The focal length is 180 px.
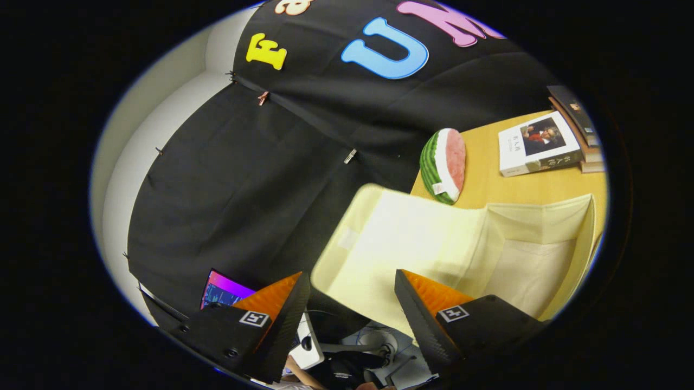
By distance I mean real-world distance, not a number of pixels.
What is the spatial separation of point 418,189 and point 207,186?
108.9cm

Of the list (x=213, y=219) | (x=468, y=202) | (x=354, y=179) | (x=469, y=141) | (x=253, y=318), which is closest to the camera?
(x=253, y=318)

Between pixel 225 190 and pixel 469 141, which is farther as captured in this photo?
pixel 225 190

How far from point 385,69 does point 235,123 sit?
2.911 ft

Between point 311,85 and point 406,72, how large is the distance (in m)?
0.523

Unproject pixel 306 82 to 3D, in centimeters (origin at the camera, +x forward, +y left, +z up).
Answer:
(73.8, 24.9, 75.2)

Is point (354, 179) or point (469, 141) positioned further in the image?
point (354, 179)

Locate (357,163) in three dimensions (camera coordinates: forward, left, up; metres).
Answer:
(1.067, -0.034, 0.266)

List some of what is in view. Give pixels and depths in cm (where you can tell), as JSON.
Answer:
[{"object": "storage box", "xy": [520, 254]}, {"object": "wooden table", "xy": [520, 189]}, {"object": "watermelon-slice toy", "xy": [443, 164], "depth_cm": 49.0}]

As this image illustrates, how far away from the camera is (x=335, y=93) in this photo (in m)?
0.761

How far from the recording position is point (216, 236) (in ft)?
2.412

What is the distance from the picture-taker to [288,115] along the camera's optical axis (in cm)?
92.3

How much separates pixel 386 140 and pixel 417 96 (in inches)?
13.64

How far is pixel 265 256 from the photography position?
0.834 meters

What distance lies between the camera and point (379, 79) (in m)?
0.599

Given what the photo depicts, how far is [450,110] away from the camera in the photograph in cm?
57.7

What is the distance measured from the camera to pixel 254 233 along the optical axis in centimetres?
82.3

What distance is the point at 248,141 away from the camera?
0.835 meters
